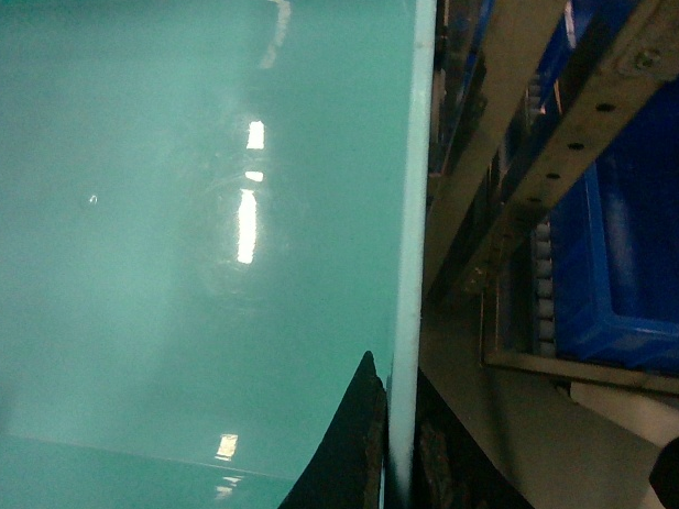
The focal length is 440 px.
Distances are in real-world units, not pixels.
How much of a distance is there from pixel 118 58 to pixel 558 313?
0.639 metres

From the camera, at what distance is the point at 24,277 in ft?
0.668

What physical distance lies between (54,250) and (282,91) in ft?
0.416

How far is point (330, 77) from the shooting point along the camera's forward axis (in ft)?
0.630

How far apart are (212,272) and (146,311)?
3.3cm

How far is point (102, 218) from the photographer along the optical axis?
0.664ft

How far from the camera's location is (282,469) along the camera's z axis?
6.40 inches

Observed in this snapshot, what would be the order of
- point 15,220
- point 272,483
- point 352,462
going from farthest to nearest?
point 15,220, point 272,483, point 352,462

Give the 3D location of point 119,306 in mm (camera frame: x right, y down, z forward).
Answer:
(-95, 22, 191)

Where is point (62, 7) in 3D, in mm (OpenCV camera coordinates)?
(-144, -129, 233)

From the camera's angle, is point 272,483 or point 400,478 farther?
point 272,483

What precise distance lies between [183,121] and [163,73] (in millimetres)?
29

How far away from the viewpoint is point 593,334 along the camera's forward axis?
0.539 m

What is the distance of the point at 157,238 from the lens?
0.194 meters

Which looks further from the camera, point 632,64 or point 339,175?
point 632,64

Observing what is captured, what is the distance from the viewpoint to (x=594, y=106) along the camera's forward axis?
0.285 meters

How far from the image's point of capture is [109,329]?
0.189 metres

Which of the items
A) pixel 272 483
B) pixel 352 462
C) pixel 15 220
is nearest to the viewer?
pixel 352 462

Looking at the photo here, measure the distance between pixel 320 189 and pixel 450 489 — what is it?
0.450 feet

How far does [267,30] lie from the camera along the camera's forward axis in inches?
8.03

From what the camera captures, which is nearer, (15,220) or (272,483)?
(272,483)

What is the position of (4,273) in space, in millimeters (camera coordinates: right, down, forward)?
(-156, 9, 207)

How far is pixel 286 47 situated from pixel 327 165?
0.061 meters
